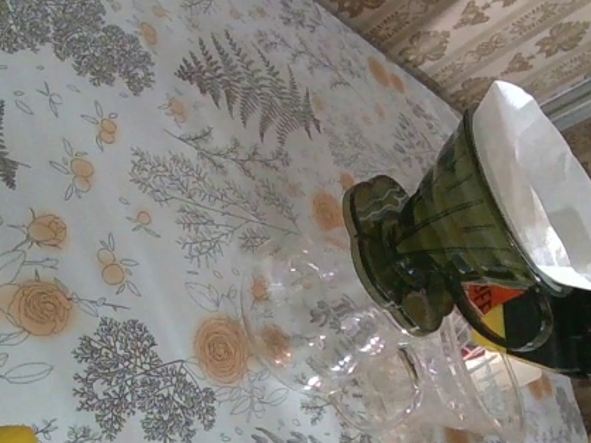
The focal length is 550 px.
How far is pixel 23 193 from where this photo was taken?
0.885 ft

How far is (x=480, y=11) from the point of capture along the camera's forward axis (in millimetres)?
700

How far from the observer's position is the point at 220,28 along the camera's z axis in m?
0.45

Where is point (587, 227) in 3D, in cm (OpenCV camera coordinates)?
(14.5, 0.3, 26.9)

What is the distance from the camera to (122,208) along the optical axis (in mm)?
309

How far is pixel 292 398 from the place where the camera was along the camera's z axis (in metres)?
0.35

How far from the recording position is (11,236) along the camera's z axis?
25.7 cm

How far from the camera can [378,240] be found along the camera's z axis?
294 millimetres

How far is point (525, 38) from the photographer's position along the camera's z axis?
0.75 m

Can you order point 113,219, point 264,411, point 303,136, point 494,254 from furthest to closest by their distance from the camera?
point 303,136 > point 264,411 > point 113,219 > point 494,254

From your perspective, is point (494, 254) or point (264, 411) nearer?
point (494, 254)

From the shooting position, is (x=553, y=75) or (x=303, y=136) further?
(x=553, y=75)

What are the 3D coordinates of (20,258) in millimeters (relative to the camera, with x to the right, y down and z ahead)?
(-128, 18, 255)

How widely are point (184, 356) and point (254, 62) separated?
0.27m

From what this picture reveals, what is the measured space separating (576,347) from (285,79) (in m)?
0.32

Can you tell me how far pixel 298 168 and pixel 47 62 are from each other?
0.20m

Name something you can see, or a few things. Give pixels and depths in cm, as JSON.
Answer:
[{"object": "ribbed dark green dripper", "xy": [439, 225], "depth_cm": 26.0}]

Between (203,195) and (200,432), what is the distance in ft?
0.49
